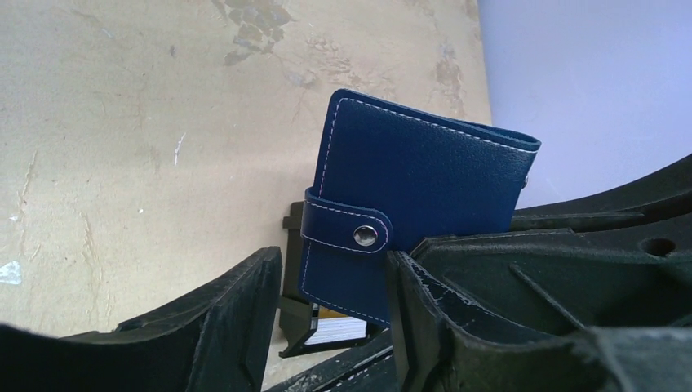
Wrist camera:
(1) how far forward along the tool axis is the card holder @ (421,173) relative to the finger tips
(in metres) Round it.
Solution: 0.01 metres in the pointing direction.
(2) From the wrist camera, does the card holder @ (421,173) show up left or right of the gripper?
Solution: right
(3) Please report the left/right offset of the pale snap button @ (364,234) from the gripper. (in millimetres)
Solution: Roughly 13 millimetres to the right.
